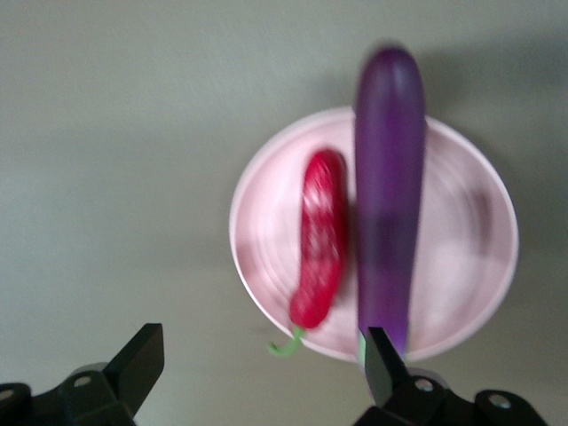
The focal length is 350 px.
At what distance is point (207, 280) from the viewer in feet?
1.06

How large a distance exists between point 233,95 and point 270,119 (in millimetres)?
32

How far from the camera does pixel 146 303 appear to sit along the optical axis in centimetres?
35.3

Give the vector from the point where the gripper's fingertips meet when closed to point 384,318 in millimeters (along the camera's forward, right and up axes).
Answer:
(64, 75, -5)

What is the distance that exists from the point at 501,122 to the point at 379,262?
0.395 feet

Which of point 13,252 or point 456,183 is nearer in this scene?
point 456,183

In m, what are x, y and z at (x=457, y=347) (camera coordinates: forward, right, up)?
(0.285, 0.143, -0.109)

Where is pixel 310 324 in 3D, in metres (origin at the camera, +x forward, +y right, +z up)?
(0.259, 0.018, -0.081)

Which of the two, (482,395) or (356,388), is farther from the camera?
(356,388)

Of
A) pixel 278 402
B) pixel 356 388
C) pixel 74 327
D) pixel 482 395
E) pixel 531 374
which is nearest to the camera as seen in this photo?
pixel 482 395

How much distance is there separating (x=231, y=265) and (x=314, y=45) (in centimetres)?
19.1

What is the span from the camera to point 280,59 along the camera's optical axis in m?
0.24

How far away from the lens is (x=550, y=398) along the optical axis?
0.925 ft

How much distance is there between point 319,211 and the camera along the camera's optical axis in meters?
0.23

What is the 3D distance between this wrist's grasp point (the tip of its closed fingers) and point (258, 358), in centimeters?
19.7

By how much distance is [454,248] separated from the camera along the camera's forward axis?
0.25 metres

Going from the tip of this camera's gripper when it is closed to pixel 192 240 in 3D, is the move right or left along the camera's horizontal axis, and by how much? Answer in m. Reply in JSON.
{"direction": "left", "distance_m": 0.075}

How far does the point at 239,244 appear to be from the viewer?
0.888ft

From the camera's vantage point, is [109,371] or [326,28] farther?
[326,28]

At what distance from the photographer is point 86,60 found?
0.895ft

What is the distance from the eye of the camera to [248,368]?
1.153 feet

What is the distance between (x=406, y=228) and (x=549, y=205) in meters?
0.11

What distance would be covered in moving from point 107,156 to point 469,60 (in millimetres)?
288

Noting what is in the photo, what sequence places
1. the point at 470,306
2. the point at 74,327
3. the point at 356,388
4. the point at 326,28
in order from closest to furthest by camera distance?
the point at 326,28 → the point at 470,306 → the point at 356,388 → the point at 74,327

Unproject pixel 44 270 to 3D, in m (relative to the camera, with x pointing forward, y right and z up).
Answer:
(0.372, -0.264, -0.058)

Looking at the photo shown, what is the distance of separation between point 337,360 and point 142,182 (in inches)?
9.49

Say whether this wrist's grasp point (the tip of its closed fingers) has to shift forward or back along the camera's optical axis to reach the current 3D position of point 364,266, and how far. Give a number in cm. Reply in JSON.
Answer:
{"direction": "forward", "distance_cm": 6.0}
